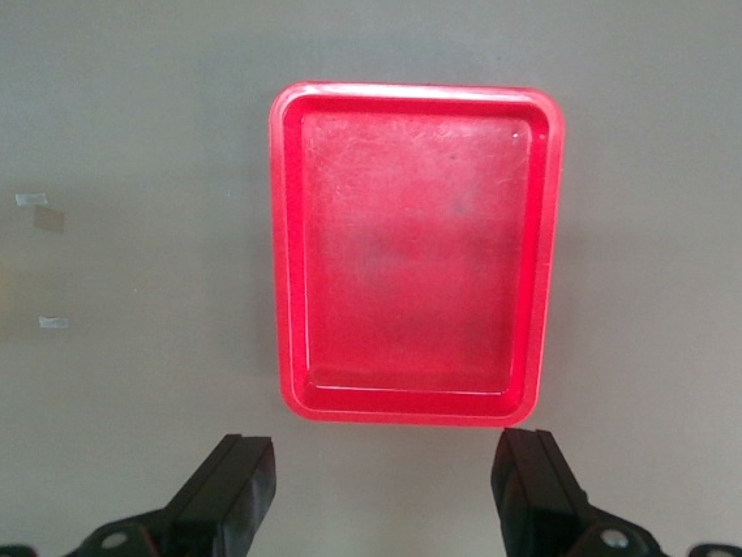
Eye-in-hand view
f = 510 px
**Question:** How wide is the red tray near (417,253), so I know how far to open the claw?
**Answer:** 26.5 centimeters.

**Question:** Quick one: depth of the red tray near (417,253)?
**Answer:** 50.8 centimeters.

